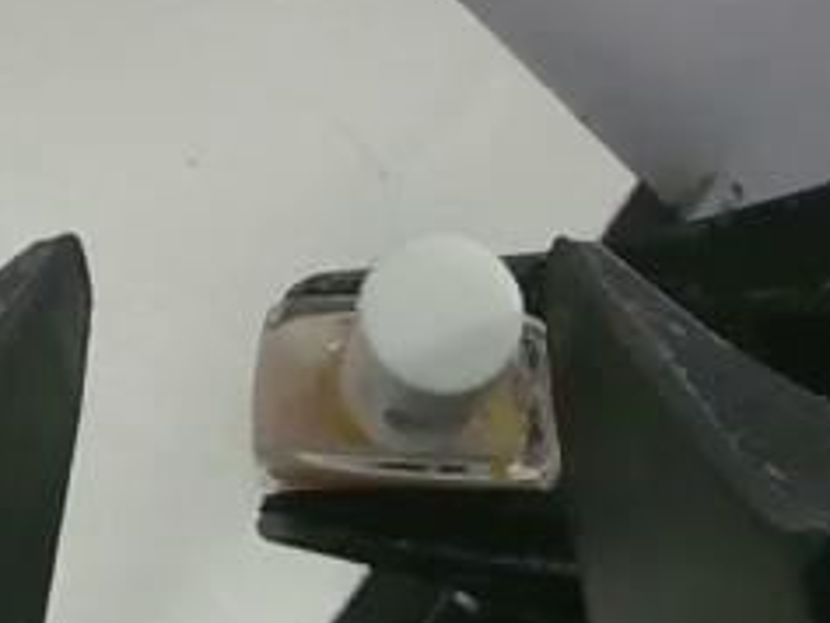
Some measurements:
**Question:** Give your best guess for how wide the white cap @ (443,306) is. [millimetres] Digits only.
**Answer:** 15

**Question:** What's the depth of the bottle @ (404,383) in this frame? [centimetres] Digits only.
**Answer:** 13.1

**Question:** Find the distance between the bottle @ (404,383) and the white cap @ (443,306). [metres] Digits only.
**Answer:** 0.008

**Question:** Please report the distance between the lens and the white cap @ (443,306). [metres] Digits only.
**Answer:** 0.132

